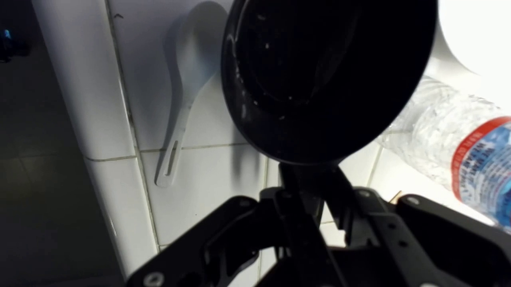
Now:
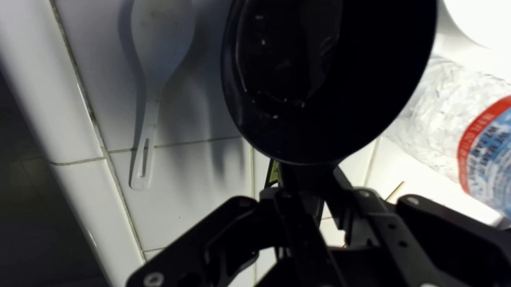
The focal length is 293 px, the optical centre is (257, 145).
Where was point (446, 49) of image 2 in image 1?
[442, 73]
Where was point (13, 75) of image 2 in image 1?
[68, 80]
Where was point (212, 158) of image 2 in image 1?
[232, 160]
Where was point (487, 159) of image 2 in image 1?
[475, 169]
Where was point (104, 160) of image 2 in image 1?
[135, 158]
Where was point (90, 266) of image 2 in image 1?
[82, 266]
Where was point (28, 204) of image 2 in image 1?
[24, 201]
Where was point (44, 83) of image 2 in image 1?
[93, 88]
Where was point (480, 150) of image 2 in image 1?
[470, 162]
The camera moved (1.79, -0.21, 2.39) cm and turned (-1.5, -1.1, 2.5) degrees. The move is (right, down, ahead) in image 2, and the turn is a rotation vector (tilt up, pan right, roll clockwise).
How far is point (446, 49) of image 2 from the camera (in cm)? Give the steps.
Match in image 1: (442, 73)
Lens distortion: small
Without the rotation = (442, 73) rotated by (1.5, 1.1, -2.5) degrees = (448, 56)
Shift in y = 56 - 49 = 7 px, too small to triangulate
Depth by eye: about 22.2 cm
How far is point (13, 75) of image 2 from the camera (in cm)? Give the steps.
Match in image 1: (68, 80)
Lens distortion: small
Without the rotation = (68, 80) rotated by (1.5, 1.1, -2.5) degrees = (72, 81)
Shift in x = 72 - 13 = 59 px
Pixels from centre = 72 - 257 = -185 px
Depth = (focal length * move right - pixels from centre * move ahead) / shift = (293 * 1.79 - (-185) * 2.39) / 59 = (524.47 - (-442.15)) / 59 = 966.62 / 59 = 16.4 cm
